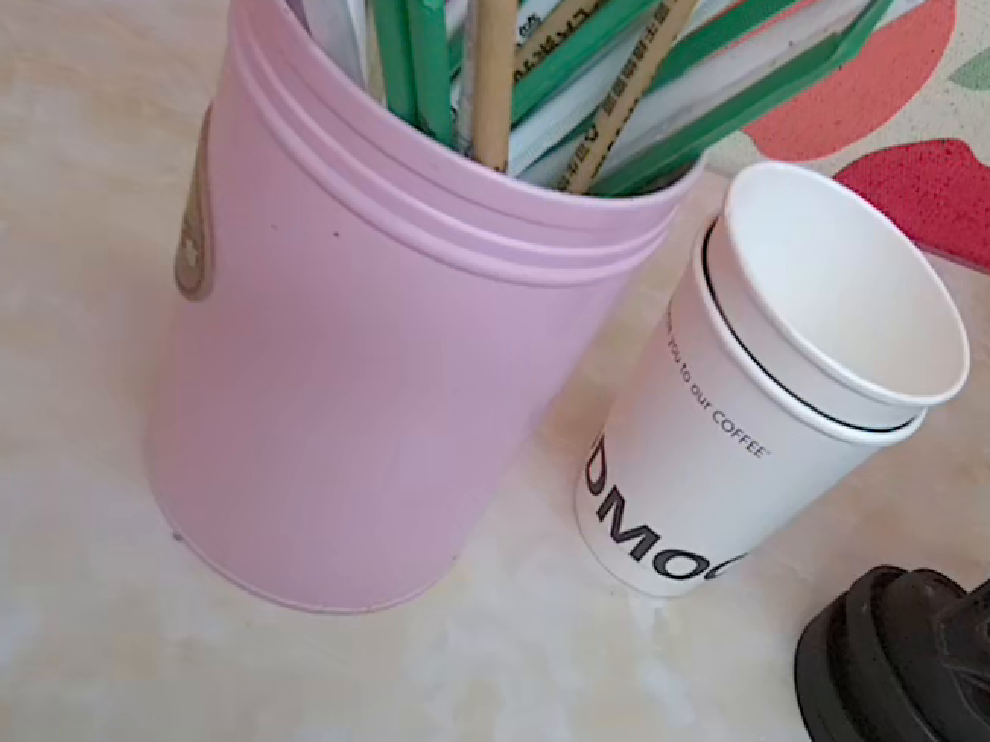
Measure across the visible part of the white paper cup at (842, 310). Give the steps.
True size ≈ 8.4 cm
Endpoints: (728, 196), (937, 405)
Size in pixels = sqrt((937 - 728)^2 + (405 - 196)^2) = 296 px
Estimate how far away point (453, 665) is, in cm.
31.7
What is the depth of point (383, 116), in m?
0.19
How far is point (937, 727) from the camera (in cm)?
35.1
